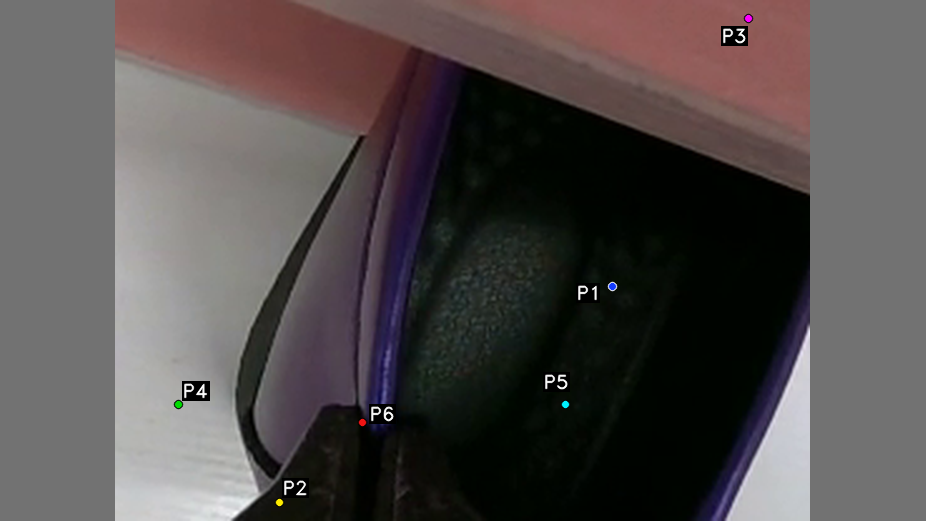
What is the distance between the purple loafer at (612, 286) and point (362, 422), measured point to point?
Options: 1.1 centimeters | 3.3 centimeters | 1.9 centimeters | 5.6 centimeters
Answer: 5.6 centimeters
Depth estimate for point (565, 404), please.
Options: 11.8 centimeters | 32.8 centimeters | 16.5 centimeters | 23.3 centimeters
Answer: 16.5 centimeters
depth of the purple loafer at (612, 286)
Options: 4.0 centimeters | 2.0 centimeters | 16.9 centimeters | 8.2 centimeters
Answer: 16.9 centimeters
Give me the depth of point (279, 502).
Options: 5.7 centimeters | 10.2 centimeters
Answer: 10.2 centimeters
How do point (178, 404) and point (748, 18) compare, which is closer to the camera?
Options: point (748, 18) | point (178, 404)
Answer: point (748, 18)
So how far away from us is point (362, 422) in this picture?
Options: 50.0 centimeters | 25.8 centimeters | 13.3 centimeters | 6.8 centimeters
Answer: 13.3 centimeters
